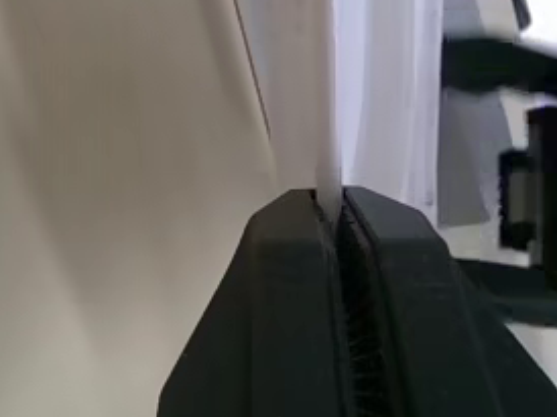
Which one is more in the foreground, the spot at 305,265 or the spot at 167,216?
Answer: spot at 305,265
Which of the spot at 31,236 and the spot at 173,403 is the camera farther from?
Answer: spot at 31,236
What is the direct line distance between the spot at 515,354 and the spot at 167,216? I need it in centimeters.
Answer: 11.8
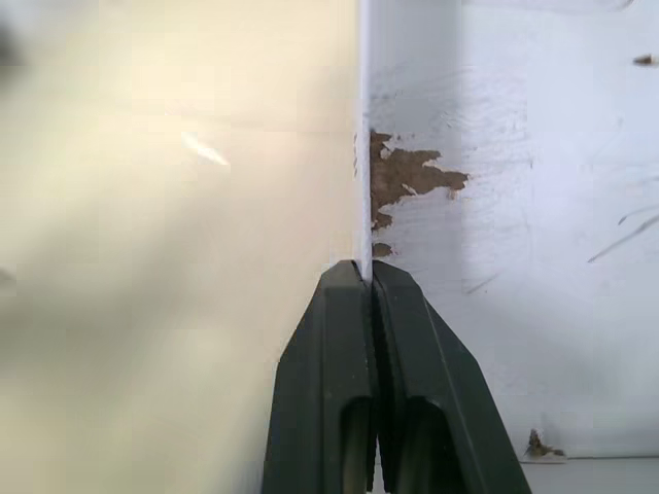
Which of the spot at 377,270 and the spot at 555,161 is the camera farther from?
Answer: spot at 555,161
What is the direct line distance between the spot at 377,270 and the spot at 400,171? I need it in centimeters.
Answer: 5.9
